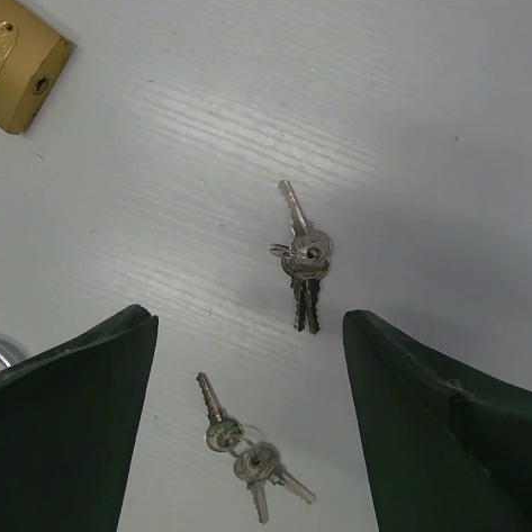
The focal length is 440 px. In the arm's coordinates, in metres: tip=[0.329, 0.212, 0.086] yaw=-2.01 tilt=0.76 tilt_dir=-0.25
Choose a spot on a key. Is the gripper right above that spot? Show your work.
Key: pixel (224, 427)
Spot straight below the gripper: (276, 278)
Offset right in the picture: about -0.027 m
Offset up in the picture: about -0.081 m
Picture right, in the arm's axes = (cos(yaw), sin(yaw)) = (cos(-2.01), sin(-2.01)) = (-0.425, -0.905)
Picture up, in the arm's axes = (-sin(yaw), cos(yaw)) = (0.905, -0.425)
Move = offset right * picture right + offset up * picture up = -0.027 * (-0.425, -0.905) + (-0.081) * (0.905, -0.425) = (-0.062, 0.059) m
New position = tip + move = (0.329, 0.212) + (-0.062, 0.059) = (0.267, 0.271) m
Length of the move = sqrt((-0.062)^2 + 0.059^2) = 0.086 m
Lined up (within 0.02 m)? 0.086 >= 0.02, so no
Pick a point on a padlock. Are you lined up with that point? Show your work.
Padlock: pixel (6, 62)
Spot straight below the gripper: (276, 278)
Offset right in the picture: about -0.133 m
Offset up in the picture: about 0.106 m
Picture right, in the arm's axes = (cos(yaw), sin(yaw)) = (cos(-2.01), sin(-2.01)) = (-0.425, -0.905)
Picture up, in the arm's axes = (-sin(yaw), cos(yaw)) = (0.905, -0.425)
Move = offset right * picture right + offset up * picture up = -0.133 * (-0.425, -0.905) + 0.106 * (0.905, -0.425) = (0.152, 0.075) m
New position = tip + move = (0.329, 0.212) + (0.152, 0.075) = (0.481, 0.287) m
Length of the move = sqrt(0.152^2 + 0.075^2) = 0.169 m
Lined up (within 0.02 m)? 0.169 >= 0.02, so no
